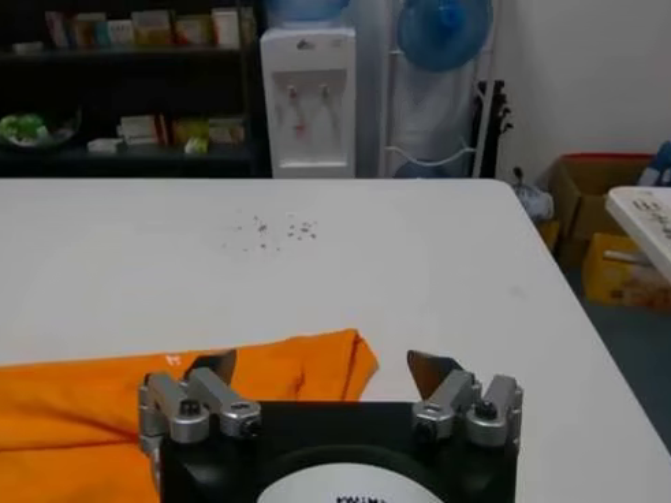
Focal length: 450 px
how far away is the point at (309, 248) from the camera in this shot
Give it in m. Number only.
0.530
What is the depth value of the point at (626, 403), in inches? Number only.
13.6
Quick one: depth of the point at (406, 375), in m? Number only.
0.369
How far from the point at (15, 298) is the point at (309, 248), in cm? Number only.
32.8
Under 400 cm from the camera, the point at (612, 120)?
Yep
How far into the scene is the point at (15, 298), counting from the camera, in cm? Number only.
45.6
